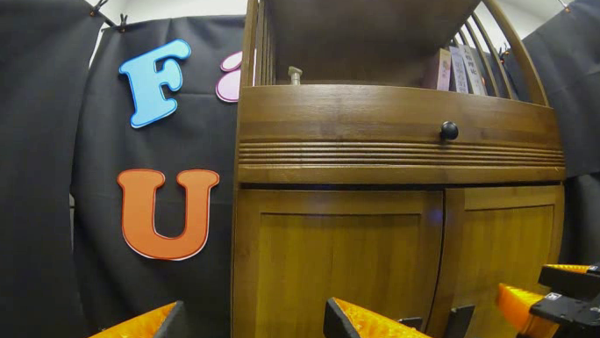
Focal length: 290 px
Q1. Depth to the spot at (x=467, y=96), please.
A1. Approximately 347mm

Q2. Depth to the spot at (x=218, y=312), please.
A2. Approximately 656mm

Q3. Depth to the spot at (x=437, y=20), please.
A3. Approximately 598mm

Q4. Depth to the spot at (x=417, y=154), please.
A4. Approximately 328mm

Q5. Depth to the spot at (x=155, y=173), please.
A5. Approximately 684mm

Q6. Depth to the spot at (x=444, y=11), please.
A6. Approximately 561mm

